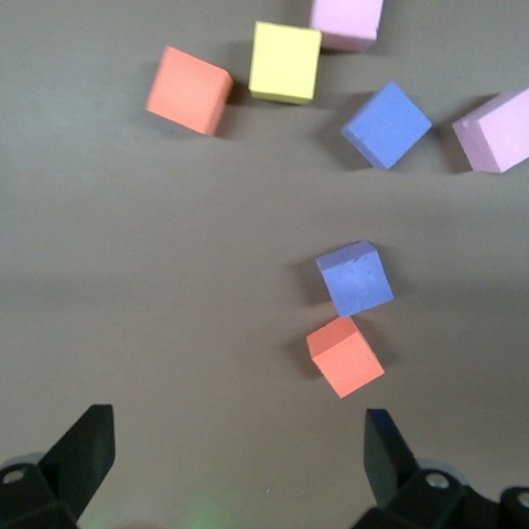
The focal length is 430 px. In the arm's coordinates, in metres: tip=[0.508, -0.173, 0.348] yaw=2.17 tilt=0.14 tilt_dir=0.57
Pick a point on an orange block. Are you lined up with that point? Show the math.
Orange block: pixel (191, 88)
Going straight down, the gripper lands at: (259, 255)
Offset right in the picture ≈ -0.060 m
Offset up in the picture ≈ 0.177 m
Picture right, in the arm's axes = (cos(yaw), sin(yaw)) = (cos(2.17), sin(2.17)) = (-0.564, 0.826)
Picture up, in the arm's axes = (-sin(yaw), cos(yaw)) = (-0.826, -0.564)
Move = offset right · picture right + offset up · picture up = -0.060 · (-0.564, 0.826) + 0.177 · (-0.826, -0.564) = (-0.112, -0.149) m
New position = tip + move = (0.508, -0.173) + (-0.112, -0.149) = (0.396, -0.322) m
Length of the move = √((-0.112)² + (-0.149)²) = 0.186 m
Lined up (within 0.02 m)? 0.186 ≥ 0.02, so no
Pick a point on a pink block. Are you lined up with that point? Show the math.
Pink block: pixel (511, 127)
Going straight down, the gripper lands at: (259, 255)
Offset right in the picture ≈ 0.251 m
Offset up in the picture ≈ 0.136 m
Picture right, in the arm's axes = (cos(yaw), sin(yaw)) = (cos(2.17), sin(2.17)) = (-0.564, 0.826)
Picture up, in the arm's axes = (-sin(yaw), cos(yaw)) = (-0.826, -0.564)
Move = offset right · picture right + offset up · picture up = 0.251 · (-0.564, 0.826) + 0.136 · (-0.826, -0.564) = (-0.254, 0.131) m
New position = tip + move = (0.508, -0.173) + (-0.254, 0.131) = (0.254, -0.042) m
Length of the move = √((-0.254)² + 0.131²) = 0.286 m
Lined up (within 0.02 m)? 0.286 ≥ 0.02, so no
